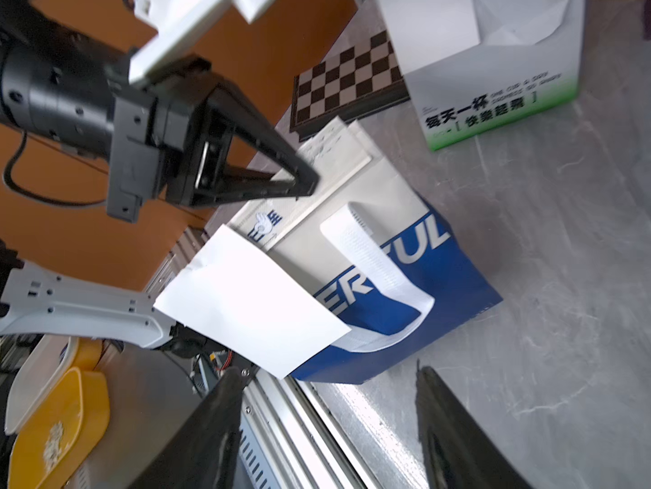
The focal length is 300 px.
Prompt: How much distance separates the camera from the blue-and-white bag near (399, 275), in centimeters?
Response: 24 cm

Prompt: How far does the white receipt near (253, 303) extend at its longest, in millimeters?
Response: 128 mm

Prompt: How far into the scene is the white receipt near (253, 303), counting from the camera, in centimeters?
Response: 25 cm

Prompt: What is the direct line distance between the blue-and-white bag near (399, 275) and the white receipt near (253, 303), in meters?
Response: 0.12 m

